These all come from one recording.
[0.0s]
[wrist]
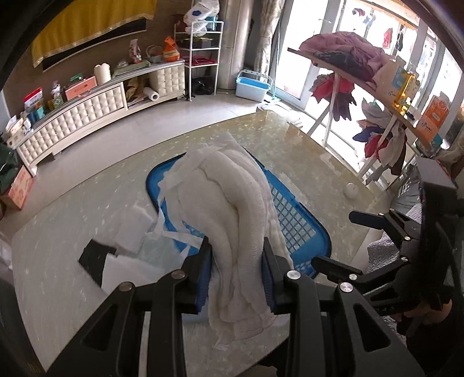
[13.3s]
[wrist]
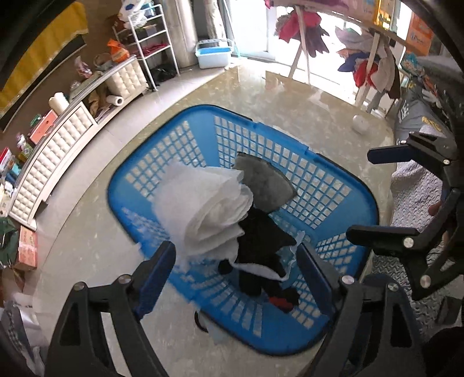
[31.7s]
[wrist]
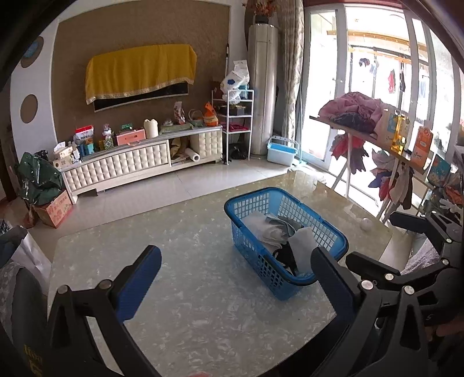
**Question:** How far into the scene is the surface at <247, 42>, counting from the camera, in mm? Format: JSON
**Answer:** {"result_mm": 1525}

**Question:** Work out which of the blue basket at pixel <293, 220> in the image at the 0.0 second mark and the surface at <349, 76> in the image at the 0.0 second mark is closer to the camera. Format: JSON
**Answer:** {"result": "blue basket at pixel <293, 220> in the image at the 0.0 second mark"}

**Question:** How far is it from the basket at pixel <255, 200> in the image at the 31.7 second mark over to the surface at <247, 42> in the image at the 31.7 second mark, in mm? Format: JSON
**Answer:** {"result_mm": 2109}

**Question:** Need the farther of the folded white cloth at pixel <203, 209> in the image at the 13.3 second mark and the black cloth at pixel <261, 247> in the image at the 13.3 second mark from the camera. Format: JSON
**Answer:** {"result": "black cloth"}

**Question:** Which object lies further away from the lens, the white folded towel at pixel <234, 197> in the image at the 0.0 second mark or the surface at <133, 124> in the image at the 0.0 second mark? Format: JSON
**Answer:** {"result": "surface at <133, 124> in the image at the 0.0 second mark"}

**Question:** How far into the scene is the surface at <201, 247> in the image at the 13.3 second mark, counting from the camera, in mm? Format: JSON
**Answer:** {"result_mm": 149}

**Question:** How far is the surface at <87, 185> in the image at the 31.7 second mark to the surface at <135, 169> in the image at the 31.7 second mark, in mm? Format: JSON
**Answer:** {"result_mm": 499}

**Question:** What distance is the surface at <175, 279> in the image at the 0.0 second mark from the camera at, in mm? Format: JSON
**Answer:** {"result_mm": 71}

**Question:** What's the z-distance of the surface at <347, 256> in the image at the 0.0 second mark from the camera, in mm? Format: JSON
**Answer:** {"result_mm": 333}

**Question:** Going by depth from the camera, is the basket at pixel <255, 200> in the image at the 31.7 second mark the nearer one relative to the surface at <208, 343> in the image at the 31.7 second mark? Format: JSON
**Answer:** {"result": false}

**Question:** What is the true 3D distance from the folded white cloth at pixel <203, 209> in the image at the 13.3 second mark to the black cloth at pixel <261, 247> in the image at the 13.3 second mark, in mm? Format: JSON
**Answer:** {"result_mm": 81}

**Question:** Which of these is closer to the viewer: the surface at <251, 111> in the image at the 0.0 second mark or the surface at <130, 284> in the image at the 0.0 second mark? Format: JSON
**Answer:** {"result": "surface at <130, 284> in the image at the 0.0 second mark"}

